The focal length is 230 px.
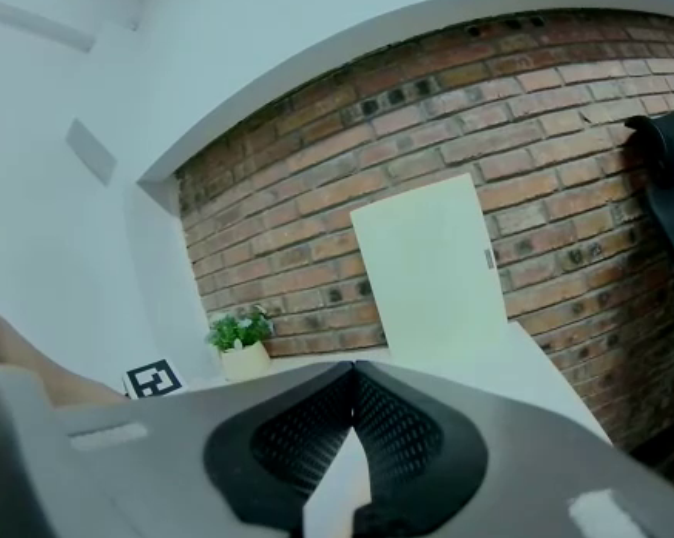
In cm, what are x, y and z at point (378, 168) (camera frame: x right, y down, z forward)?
(9.2, -22.5, 48.8)

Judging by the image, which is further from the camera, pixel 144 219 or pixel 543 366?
pixel 144 219

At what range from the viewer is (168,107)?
0.51m

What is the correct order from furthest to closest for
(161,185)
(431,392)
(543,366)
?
(161,185) → (543,366) → (431,392)

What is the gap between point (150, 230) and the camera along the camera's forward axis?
2.151 feet

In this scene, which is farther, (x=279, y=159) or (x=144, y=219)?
(x=144, y=219)

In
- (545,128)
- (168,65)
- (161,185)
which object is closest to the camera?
(545,128)

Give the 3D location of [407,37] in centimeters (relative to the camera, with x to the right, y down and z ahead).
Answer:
(14.9, -50.9, 35.9)

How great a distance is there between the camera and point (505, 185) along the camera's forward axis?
0.39 meters

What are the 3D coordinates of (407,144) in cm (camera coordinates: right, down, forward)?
(15.4, -27.3, 45.3)

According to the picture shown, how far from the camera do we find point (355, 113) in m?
0.48

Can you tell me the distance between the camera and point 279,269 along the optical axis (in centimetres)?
61.9

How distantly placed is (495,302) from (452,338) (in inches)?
4.16

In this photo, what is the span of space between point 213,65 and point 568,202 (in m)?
0.90

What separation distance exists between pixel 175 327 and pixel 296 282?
44.6 centimetres

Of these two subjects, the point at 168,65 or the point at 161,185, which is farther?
the point at 161,185

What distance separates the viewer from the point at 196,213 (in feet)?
2.36

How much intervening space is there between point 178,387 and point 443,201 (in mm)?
480

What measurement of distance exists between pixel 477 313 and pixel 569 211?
0.30 metres

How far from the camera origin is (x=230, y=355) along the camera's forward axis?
1.884 ft

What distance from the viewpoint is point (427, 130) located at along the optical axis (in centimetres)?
43.2

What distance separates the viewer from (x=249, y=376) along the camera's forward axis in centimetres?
58.1

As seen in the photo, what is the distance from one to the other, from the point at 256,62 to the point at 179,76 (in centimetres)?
30.6
